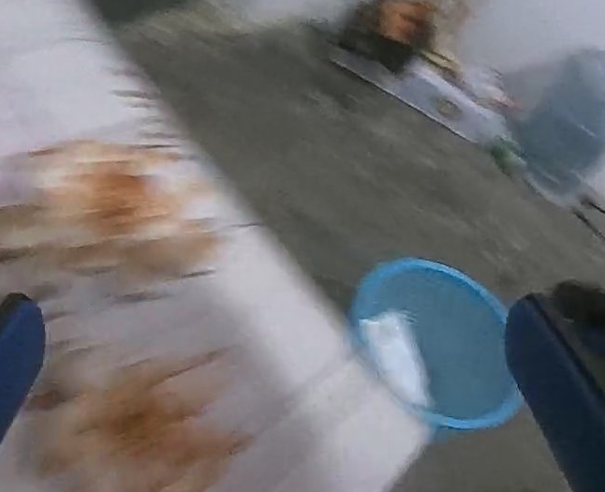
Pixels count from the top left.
Q: Could you figure out which of pixel <337, 434> and pixel <539, 41> is farther away?
A: Pixel <539, 41>
Q: In this picture, how far from the camera is pixel <5, 212>?
A: 27.6 cm
Q: What's the depth to pixel <70, 470>?
A: 21.2 cm
Q: How far off is pixel <70, 470> from pixel <258, 328>?
A: 12.1 cm
